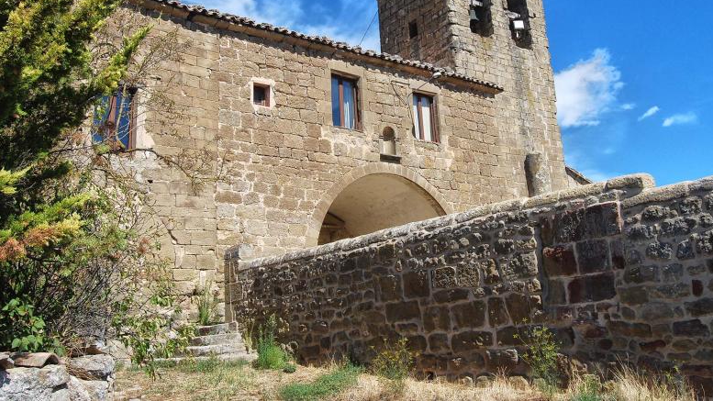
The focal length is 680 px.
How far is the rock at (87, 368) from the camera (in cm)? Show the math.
Edges: (65, 365), (115, 365)
Physical span ≈ 41.1 cm
Span in the image = 115 - 65 = 50 px
Depth = focal length × physical span / span in the image = 680 × 41.1 / 50 = 559.0 cm
